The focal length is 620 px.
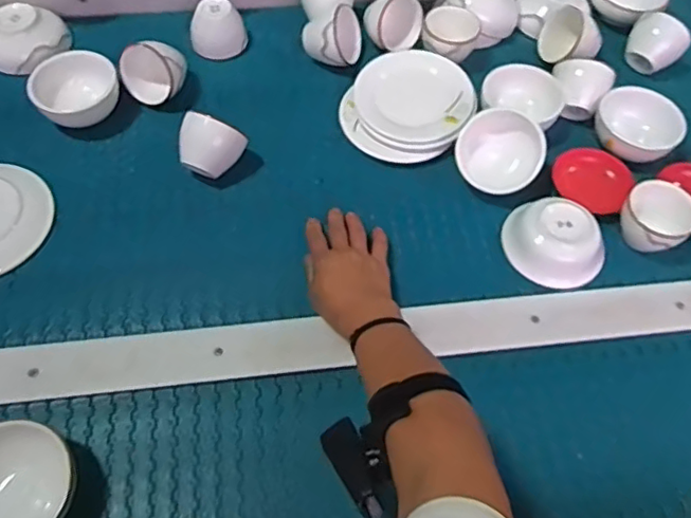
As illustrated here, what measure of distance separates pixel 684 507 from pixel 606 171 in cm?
36.1

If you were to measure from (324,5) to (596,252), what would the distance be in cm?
45.8

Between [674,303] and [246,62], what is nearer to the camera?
[674,303]

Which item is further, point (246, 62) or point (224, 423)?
point (246, 62)

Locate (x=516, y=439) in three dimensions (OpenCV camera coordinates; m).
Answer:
(0.164, 0.172, 0.591)

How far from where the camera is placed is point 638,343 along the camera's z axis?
64.0cm

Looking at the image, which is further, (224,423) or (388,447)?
(224,423)

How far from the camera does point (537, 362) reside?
24.56 inches

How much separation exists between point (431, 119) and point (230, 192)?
10.24 inches

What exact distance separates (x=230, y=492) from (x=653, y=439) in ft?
1.320

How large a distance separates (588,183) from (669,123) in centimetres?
14.2

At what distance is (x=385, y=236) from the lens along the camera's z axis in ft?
2.251

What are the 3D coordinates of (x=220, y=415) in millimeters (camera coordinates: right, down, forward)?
(-118, 148, 587)

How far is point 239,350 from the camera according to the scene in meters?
0.619

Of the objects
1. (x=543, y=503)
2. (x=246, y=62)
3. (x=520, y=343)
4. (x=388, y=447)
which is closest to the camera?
(x=388, y=447)

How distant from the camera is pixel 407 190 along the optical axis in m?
0.736

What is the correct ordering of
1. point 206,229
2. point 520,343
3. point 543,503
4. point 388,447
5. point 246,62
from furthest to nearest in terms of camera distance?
point 246,62, point 206,229, point 520,343, point 543,503, point 388,447

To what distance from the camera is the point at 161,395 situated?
0.596 m

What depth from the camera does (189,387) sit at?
600mm

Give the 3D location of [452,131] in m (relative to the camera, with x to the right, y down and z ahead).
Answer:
(0.130, -0.155, 0.746)

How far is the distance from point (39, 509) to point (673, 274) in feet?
2.205

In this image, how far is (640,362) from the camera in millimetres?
630

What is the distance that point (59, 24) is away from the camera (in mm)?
793
